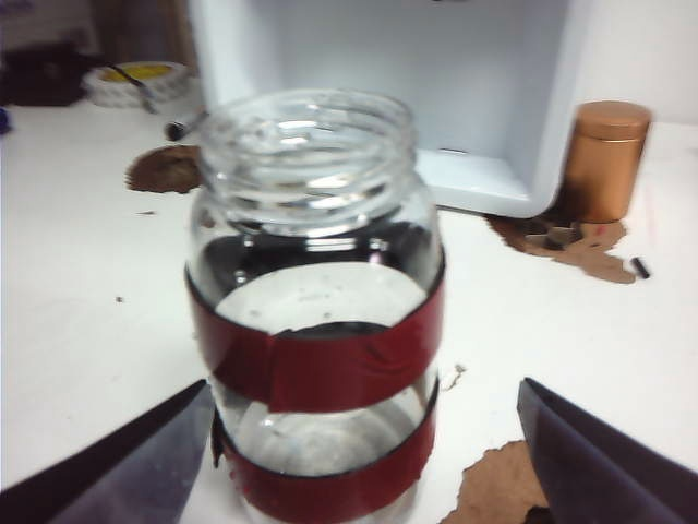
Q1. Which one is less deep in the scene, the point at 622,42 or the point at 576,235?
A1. The point at 576,235

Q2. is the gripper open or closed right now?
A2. it's open, with its fingers spread wide apart.

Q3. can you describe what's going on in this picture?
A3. a clear, open glass jar with bands of tape around it stands on a pale work surface, with dark gripper fingers reaching in from the bottom corners. behind it are a white bin-like container, a metallic cylinder and a roll of tape. there are also some torn-looking brown patches on the surface.

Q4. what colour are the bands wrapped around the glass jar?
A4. they're dark red.

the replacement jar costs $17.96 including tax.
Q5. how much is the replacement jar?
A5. $17.96

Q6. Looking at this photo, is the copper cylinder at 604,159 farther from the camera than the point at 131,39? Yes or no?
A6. No

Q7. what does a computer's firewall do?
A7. it filters network traffic to block connections that aren't allowed.

